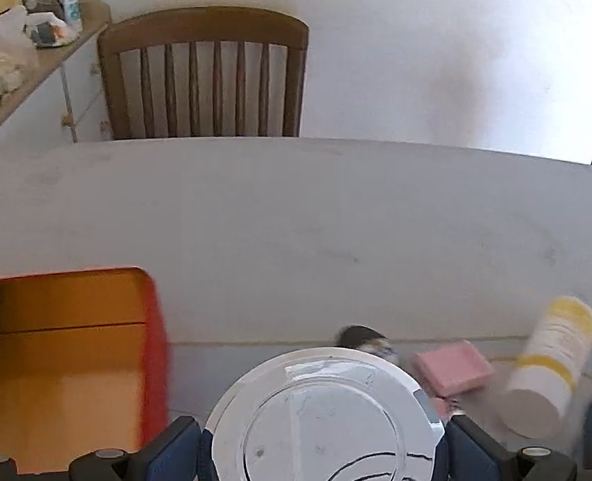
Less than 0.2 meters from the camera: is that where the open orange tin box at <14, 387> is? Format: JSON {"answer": false}
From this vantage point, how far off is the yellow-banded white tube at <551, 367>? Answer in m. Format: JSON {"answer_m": 0.290}
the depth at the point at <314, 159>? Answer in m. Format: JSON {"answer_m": 0.560}
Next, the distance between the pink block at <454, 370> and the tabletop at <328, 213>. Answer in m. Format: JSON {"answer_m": 0.203}
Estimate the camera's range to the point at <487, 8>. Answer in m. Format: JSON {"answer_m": 1.086}
